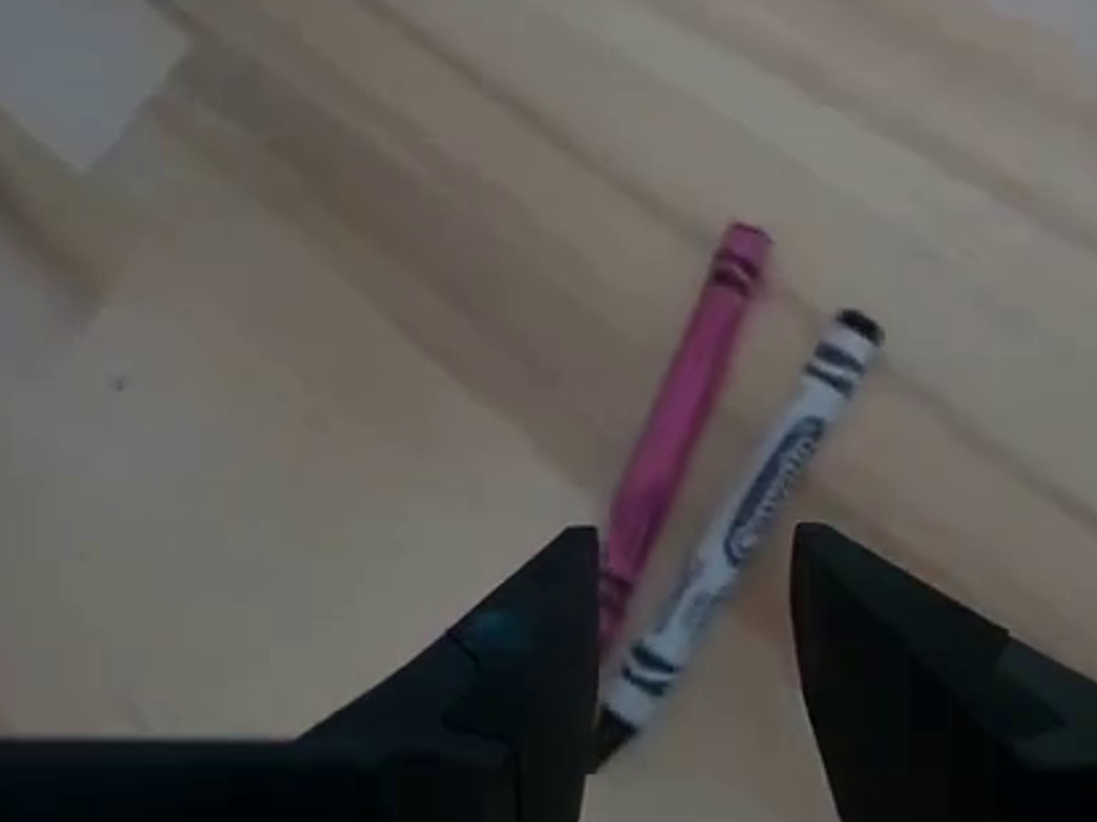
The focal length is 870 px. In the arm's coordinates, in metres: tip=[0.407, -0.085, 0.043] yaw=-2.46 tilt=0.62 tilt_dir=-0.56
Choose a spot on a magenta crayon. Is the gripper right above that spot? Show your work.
Magenta crayon: pixel (700, 361)
Spot straight below the gripper: (732, 569)
Offset right in the image ≈ -0.006 m
Offset up in the image ≈ 0.039 m
Image right, in the arm's axes = (cos(yaw), sin(yaw)) = (cos(-2.46), sin(-2.46)) = (-0.777, -0.630)
Image up, in the arm's axes = (-sin(yaw), cos(yaw)) = (0.630, -0.777)
Move = offset right × image right + offset up × image up = -0.006 × (-0.777, -0.630) + 0.039 × (0.630, -0.777) = (0.029, -0.027) m
Goal = tip + move = (0.407, -0.085) + (0.029, -0.027) = (0.436, -0.112) m
Distance to move = √(0.029² + (-0.027)²) = 0.040 m
Lined up (within 0.02 m)? 0.040 ≥ 0.02, so no
